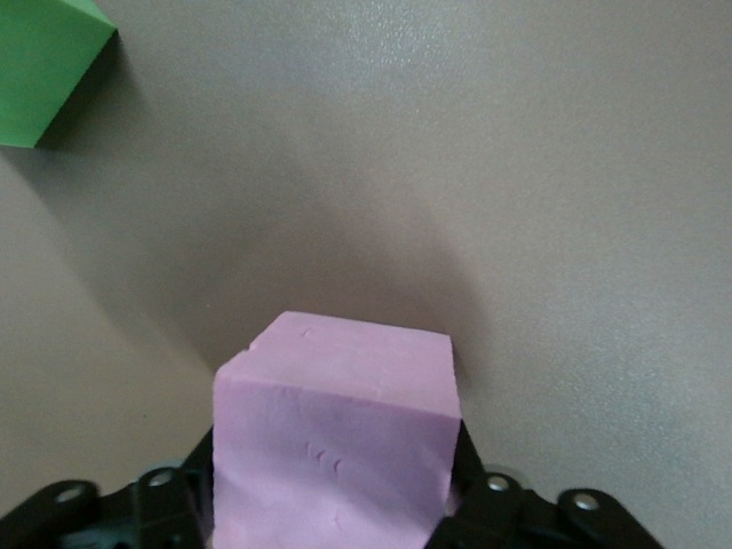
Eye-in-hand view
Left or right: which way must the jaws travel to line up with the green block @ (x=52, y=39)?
Left, I think.

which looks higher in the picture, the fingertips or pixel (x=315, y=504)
In the picture, the fingertips appear higher than pixel (x=315, y=504).

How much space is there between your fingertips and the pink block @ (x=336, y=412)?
About 61 mm straight-line.

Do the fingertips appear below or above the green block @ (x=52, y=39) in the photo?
In the photo, the fingertips are below the green block @ (x=52, y=39).

